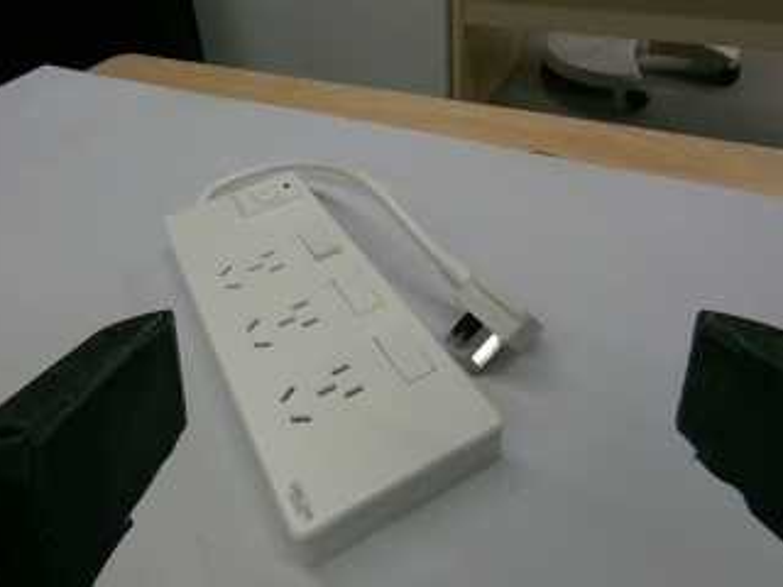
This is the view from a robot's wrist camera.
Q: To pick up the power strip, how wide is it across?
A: 83 mm
